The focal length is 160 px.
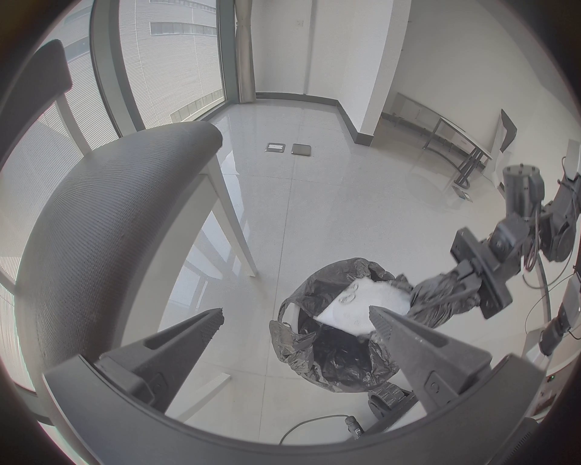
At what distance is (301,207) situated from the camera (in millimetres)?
665

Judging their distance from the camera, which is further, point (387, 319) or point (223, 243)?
point (223, 243)

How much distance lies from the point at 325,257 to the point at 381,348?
360 millimetres

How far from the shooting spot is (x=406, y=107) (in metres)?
1.322

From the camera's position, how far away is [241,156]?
85.4 centimetres

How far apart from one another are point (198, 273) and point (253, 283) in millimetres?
197

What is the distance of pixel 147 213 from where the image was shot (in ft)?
0.250

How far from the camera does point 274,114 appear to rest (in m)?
1.298

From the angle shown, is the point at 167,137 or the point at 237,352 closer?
the point at 167,137

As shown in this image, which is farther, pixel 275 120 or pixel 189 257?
pixel 275 120

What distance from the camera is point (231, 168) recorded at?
788 mm

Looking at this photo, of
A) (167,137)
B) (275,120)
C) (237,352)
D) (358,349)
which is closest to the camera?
(167,137)

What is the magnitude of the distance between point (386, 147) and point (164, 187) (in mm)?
1546

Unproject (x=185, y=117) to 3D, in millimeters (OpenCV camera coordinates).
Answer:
(-874, -972, 968)

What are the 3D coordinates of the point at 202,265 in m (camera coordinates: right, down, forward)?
(-0.301, 0.111, 0.497)

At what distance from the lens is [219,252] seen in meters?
0.530

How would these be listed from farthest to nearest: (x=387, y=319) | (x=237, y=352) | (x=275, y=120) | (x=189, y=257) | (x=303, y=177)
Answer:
(x=275, y=120) → (x=303, y=177) → (x=189, y=257) → (x=237, y=352) → (x=387, y=319)

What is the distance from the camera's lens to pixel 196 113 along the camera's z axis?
3.560 ft

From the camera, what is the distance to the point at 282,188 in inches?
28.48

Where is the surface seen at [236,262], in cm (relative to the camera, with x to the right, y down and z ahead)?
(-18.0, 10.0, 51.4)

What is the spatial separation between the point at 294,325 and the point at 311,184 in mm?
664

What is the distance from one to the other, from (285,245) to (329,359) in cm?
39.4

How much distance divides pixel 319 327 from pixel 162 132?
34.8cm
